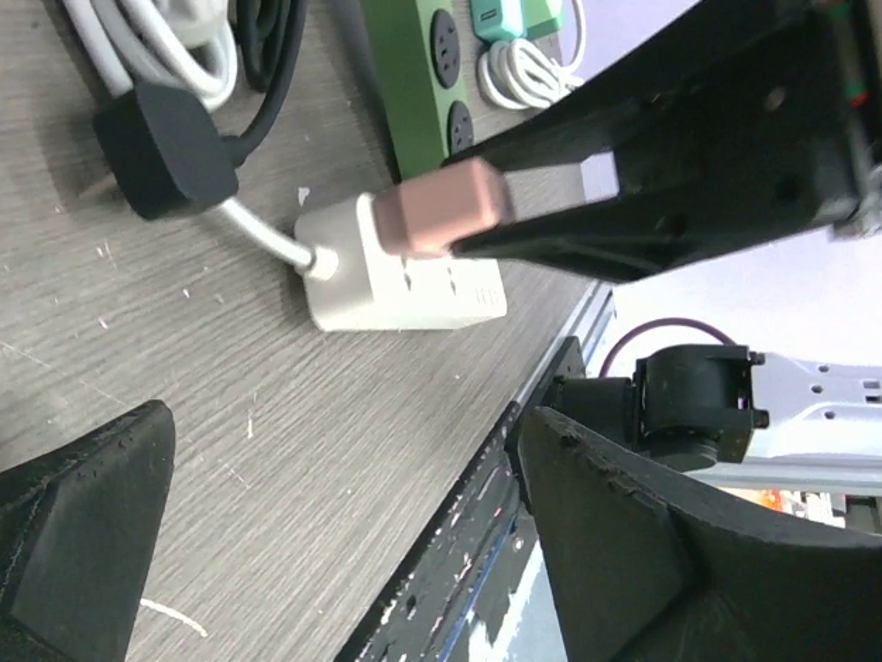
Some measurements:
Which side of the plug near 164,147 needs a block so the white power strip near 388,292 can't slide sideways into it, right or left, from the camera's view?

right

Would the plug be in the half of this photo touching the neighbouring image if the neighbour went on the left?

yes

If a lamp at the camera lit two equally pale objects, which would get more light, the white power strip near 388,292 or the plug?

the plug

A curtain is raised over the photo from its bottom edge. Which of the green power strip near 408,27 or the plug gets covered first?

the plug

Suppose a depth-based mist overlay is applied to the picture. Which of the plug or the white power strip near 388,292 would be hidden more by the mist?

the white power strip

